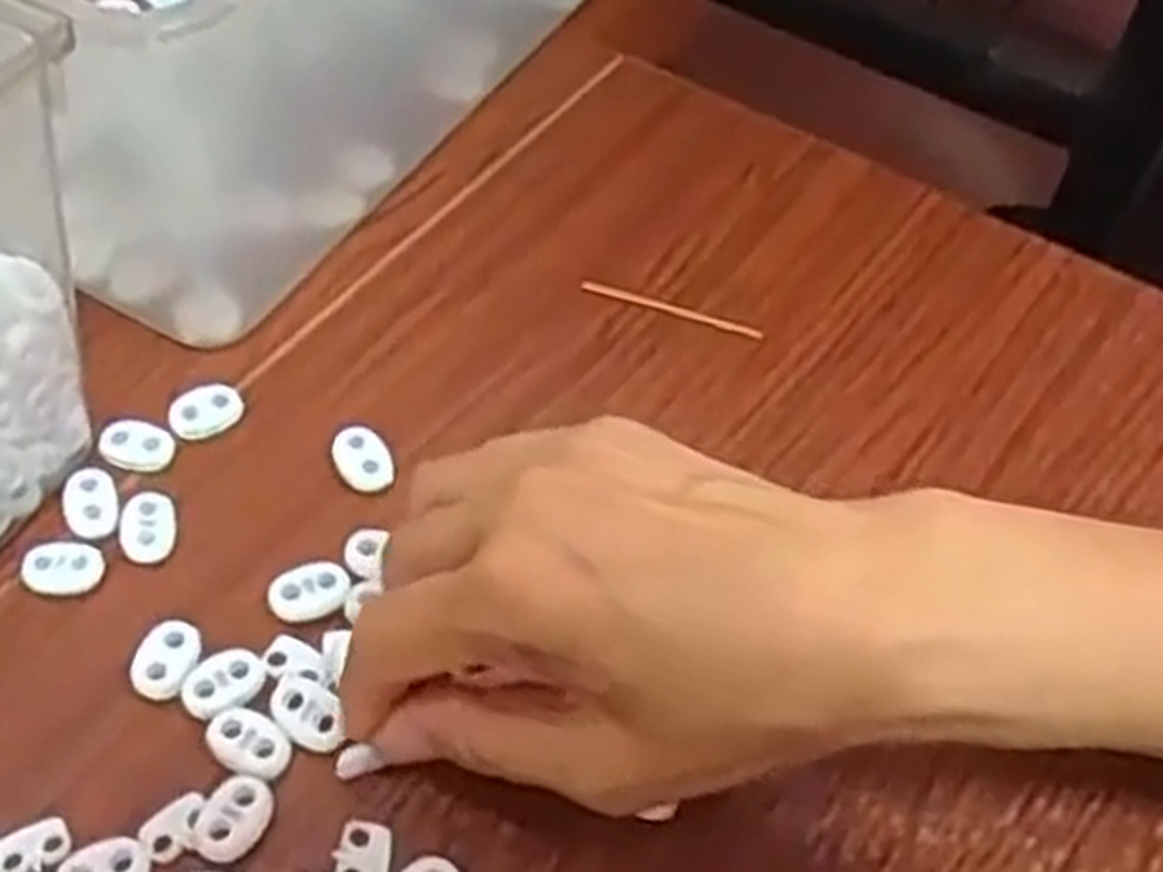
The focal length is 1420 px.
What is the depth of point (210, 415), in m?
0.430
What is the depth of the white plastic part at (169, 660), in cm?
37.8
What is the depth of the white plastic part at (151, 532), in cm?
40.7
